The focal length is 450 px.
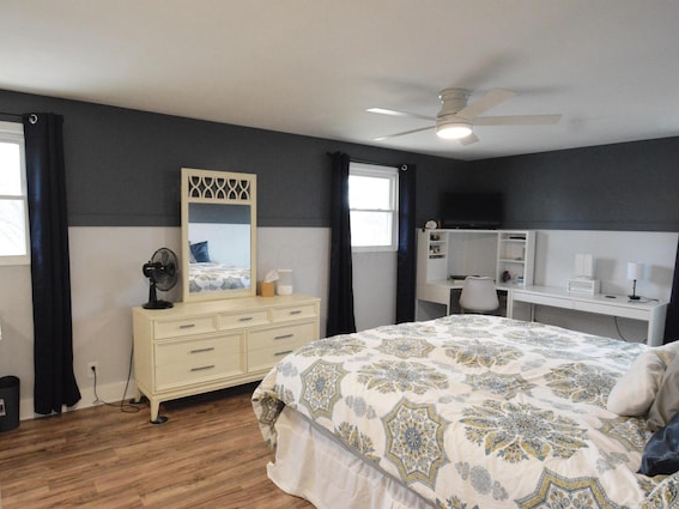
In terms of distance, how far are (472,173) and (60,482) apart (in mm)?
5356

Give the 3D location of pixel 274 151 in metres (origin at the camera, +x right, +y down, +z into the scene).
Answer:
(-0.62, -0.98, 4.26)

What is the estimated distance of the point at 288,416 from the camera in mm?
2498

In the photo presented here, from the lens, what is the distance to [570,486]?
4.51 feet

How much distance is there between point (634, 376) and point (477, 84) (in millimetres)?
1818

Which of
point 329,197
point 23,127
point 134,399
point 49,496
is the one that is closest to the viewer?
point 49,496

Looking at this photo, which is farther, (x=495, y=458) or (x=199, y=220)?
(x=199, y=220)

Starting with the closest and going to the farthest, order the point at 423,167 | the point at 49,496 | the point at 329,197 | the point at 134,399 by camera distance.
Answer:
the point at 49,496
the point at 134,399
the point at 329,197
the point at 423,167

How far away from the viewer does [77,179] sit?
10.8ft

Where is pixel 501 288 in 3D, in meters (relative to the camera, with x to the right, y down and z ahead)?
(1.84, 0.38, 5.13)

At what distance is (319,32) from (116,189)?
2.22m

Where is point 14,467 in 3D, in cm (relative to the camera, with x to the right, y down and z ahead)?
(-190, 125, 257)

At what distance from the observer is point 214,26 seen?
6.63 ft

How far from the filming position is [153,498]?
7.64 ft

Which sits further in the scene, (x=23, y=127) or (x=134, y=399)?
(x=134, y=399)

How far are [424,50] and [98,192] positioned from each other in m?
2.60

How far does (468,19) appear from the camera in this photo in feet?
6.29

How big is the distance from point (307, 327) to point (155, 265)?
1.39 meters

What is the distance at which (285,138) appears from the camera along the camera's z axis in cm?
433

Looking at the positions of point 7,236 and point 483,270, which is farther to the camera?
point 483,270

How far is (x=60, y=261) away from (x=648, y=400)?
138 inches

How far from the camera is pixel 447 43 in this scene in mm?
2167

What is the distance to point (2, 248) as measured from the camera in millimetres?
3100
